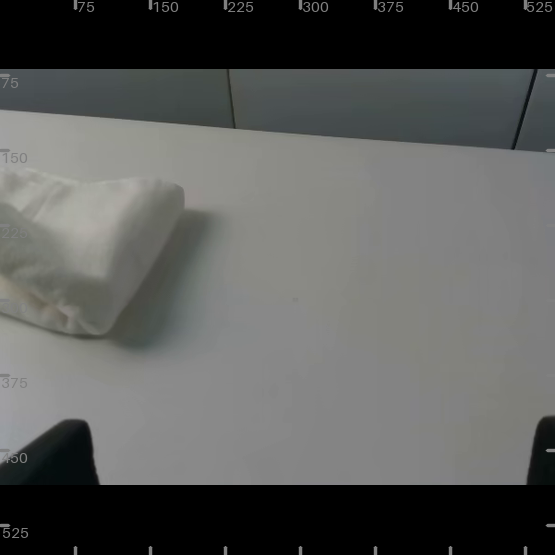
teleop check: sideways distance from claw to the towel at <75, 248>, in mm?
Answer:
left: 171 millimeters
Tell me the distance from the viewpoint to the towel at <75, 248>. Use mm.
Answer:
466 millimeters
